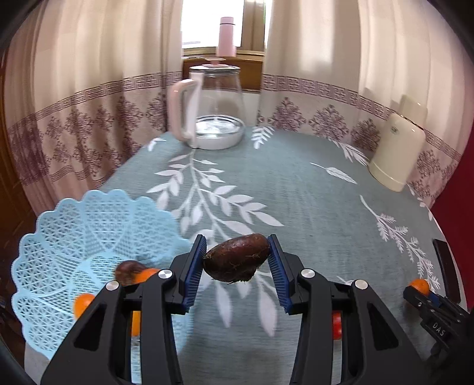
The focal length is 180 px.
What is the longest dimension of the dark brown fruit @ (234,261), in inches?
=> 1.5 in
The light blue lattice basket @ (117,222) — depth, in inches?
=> 7.6 in
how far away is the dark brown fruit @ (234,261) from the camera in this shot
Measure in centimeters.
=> 9.1 cm
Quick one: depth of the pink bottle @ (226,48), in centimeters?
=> 46.4 cm
